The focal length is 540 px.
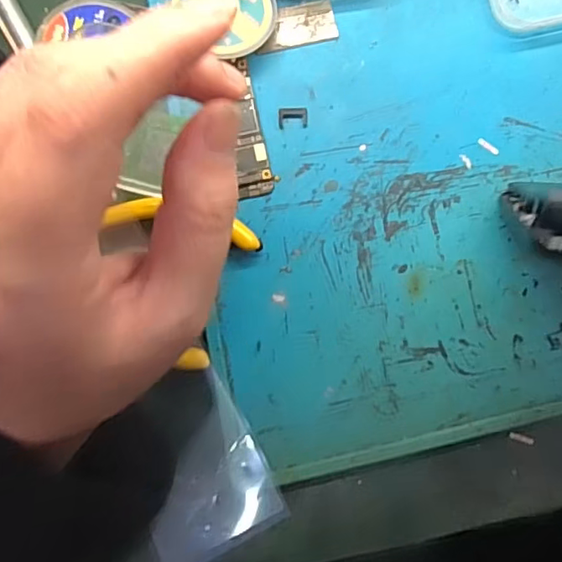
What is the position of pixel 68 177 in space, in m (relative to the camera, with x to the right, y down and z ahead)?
(-0.042, -0.022, 0.112)

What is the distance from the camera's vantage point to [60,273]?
0.403ft

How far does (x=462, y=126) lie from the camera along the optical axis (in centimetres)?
22.7

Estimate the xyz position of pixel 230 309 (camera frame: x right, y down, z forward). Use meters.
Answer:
(-0.020, 0.010, 0.240)

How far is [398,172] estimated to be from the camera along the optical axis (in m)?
0.231

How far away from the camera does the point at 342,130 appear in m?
0.232

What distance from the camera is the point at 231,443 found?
24.2cm

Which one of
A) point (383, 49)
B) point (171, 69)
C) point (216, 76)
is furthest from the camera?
point (383, 49)

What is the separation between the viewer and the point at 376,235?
23.3 centimetres

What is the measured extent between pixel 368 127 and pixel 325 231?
51mm

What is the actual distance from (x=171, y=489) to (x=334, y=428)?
6.9cm

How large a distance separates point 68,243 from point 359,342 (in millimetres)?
144

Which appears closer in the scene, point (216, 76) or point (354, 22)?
point (216, 76)

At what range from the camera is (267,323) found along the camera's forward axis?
0.238 metres

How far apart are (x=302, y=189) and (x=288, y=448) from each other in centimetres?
10.7

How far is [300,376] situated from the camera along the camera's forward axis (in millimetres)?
238

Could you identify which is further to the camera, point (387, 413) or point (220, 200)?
point (387, 413)

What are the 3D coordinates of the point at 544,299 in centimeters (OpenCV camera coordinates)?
(11.6, 0.8, 22.8)

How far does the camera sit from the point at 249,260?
0.236m

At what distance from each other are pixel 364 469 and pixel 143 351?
4.85 inches

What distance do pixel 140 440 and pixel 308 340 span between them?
0.076 m

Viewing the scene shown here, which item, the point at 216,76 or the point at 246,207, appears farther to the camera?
the point at 246,207

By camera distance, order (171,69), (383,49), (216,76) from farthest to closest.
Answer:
(383,49), (216,76), (171,69)
